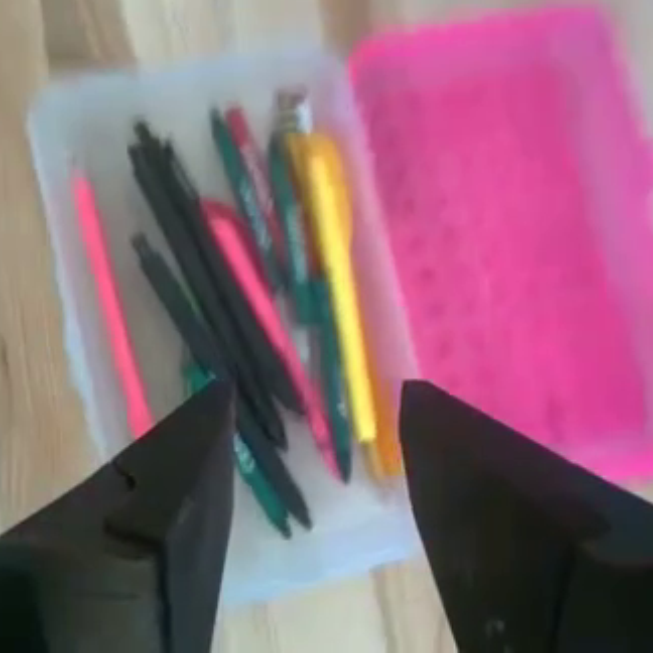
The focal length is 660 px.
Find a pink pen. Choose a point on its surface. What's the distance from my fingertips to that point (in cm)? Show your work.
Where the fingertips would meet: at (323, 407), depth ≈ 10.9 cm
Pink pen: at (226, 222), depth ≈ 28.4 cm
Forward = object depth - fingertip depth = 28.4 - 10.9 = 17.5 cm
Right of the fingertips ≈ -2.5 cm
Down from the fingertips ≈ -5.0 cm
Total distance = √(forward² + right² + down²) = √(17.5² + (-2.5)² + (-5.0)²) = 18.4 cm
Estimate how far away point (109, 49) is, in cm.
30.1
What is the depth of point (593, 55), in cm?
31.3
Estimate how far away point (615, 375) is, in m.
0.316
